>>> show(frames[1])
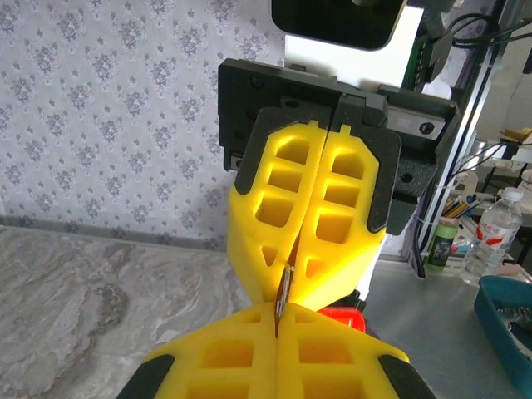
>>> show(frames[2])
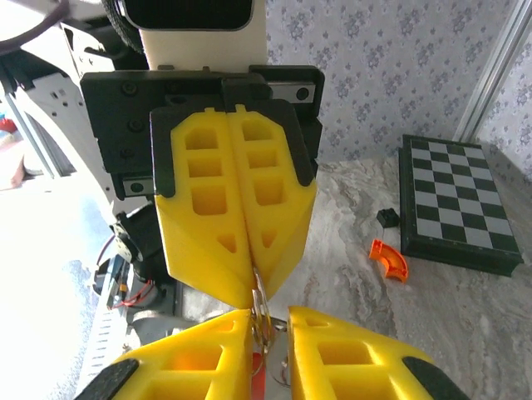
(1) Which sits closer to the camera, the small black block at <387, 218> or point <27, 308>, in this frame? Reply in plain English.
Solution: Point <27, 308> is closest.
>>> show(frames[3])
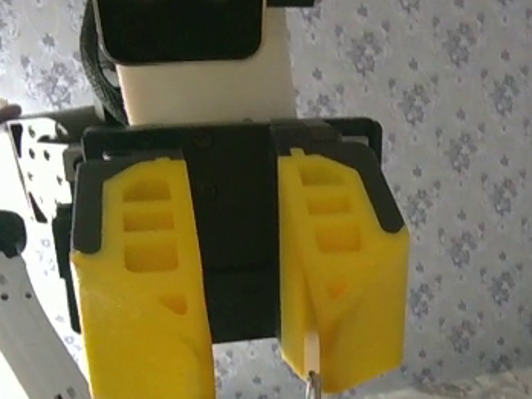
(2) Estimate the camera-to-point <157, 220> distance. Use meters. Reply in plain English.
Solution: I'd estimate 0.134 m.
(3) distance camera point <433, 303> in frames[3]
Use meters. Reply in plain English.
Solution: I'd estimate 0.790 m.
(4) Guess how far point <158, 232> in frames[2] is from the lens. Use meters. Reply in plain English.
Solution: 0.459 m, roughly.
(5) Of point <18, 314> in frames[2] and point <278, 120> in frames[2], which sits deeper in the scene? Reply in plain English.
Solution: I'd go with point <18, 314> in frames[2].
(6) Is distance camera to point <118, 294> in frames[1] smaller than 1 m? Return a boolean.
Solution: true
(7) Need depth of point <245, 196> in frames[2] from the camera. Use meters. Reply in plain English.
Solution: I'd say 0.099 m.
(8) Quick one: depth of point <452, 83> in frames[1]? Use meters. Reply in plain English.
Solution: Close to 0.626 m.
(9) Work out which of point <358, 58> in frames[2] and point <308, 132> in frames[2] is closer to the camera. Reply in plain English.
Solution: That would be point <308, 132> in frames[2].
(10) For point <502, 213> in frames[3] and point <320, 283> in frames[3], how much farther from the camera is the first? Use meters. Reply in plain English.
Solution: By about 0.652 m.
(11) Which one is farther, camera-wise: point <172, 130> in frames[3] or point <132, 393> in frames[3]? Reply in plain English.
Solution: Point <172, 130> in frames[3] is the farther one.
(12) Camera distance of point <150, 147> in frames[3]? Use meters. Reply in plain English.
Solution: Approximately 0.167 m.
